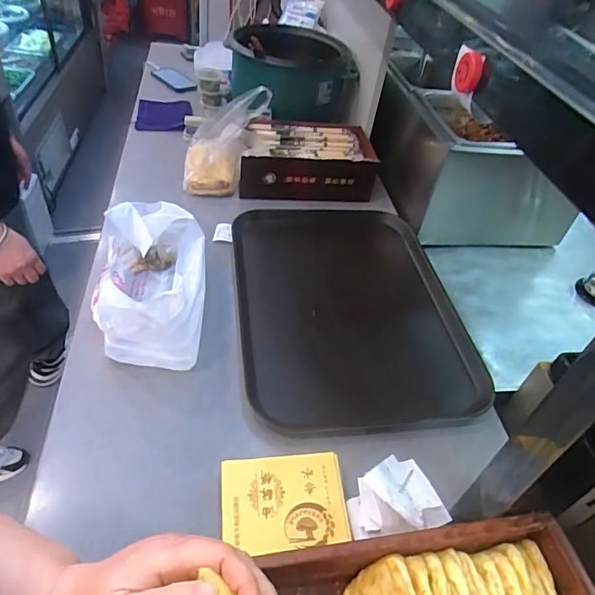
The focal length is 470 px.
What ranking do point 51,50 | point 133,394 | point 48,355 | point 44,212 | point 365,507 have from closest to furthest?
point 365,507 → point 133,394 → point 48,355 → point 44,212 → point 51,50

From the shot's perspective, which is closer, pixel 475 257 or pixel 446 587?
pixel 446 587

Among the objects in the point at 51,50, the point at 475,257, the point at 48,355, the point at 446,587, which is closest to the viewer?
the point at 446,587

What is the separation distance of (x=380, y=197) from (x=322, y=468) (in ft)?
2.073

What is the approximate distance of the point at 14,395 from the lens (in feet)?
3.464

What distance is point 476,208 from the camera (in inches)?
36.74

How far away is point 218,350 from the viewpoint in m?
0.680

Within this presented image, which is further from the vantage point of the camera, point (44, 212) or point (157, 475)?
point (44, 212)

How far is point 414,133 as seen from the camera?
1.023m

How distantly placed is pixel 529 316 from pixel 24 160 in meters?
1.111

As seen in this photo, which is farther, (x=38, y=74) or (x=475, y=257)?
(x=38, y=74)

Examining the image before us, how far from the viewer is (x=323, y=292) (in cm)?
77.2

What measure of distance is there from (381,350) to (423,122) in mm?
574

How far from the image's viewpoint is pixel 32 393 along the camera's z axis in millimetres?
1378

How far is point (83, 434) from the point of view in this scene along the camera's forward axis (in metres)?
0.585

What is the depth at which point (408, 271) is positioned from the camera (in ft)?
2.681

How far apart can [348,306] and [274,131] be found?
1.461 ft

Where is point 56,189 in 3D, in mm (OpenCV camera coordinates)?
(-1027, -459, 1996)

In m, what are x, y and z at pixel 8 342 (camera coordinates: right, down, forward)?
(-0.602, 0.095, 0.974)

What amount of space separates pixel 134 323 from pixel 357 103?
2.413ft

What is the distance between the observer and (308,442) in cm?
59.6

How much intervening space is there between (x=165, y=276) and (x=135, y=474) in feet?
1.042

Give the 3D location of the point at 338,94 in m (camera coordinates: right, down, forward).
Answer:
(0.091, -0.451, 1.041)
